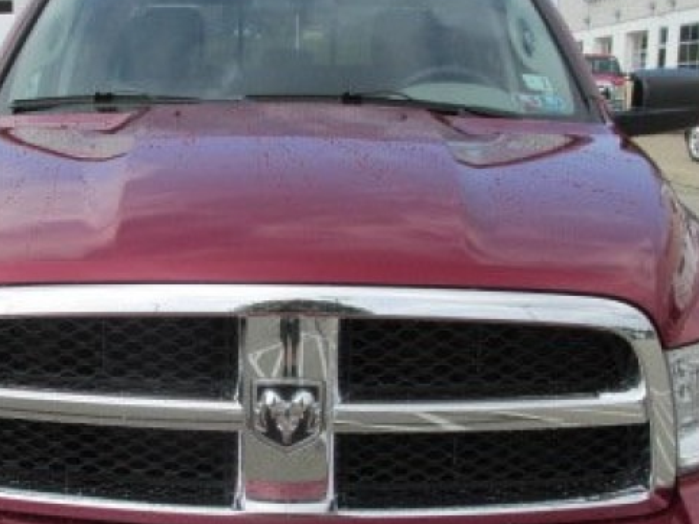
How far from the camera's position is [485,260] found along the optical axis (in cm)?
204

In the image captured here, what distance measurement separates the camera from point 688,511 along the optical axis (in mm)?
2081

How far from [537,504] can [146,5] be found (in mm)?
2113

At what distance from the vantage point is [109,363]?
1.99m

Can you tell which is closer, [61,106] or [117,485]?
[117,485]

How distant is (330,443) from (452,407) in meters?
0.21

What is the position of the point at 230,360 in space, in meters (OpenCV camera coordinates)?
(-0.20, 0.16, 1.98)

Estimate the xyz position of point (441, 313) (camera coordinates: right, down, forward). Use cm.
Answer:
(15, 9, 195)

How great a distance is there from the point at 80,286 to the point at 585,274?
0.85m

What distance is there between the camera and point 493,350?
2.04m

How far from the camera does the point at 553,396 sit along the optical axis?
6.69ft

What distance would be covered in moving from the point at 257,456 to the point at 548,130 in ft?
4.54

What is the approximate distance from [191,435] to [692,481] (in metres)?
0.89

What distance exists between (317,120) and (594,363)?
3.53 feet

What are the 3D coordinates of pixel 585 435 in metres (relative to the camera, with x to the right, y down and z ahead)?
(0.41, 0.30, 2.10)

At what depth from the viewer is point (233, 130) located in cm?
271

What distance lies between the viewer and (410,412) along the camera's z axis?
6.50ft

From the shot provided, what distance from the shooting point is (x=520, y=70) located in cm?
346

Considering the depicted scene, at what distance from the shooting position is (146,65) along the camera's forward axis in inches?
132

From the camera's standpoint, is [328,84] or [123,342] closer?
[123,342]

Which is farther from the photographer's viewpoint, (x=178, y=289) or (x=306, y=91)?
(x=306, y=91)
